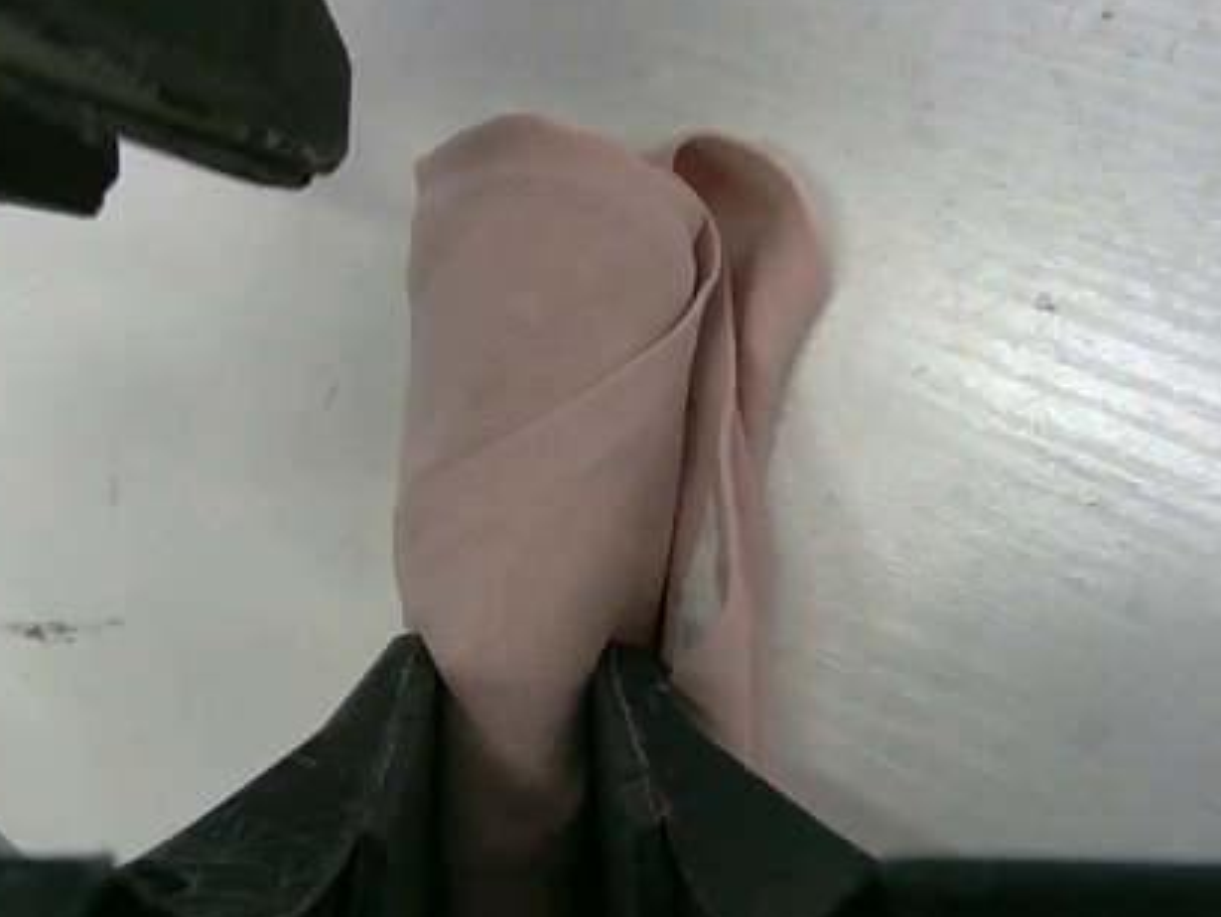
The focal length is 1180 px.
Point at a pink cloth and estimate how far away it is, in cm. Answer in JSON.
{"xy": [611, 305], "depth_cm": 13.7}
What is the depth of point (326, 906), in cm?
7.2
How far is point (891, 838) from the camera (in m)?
0.144
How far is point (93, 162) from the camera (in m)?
0.139
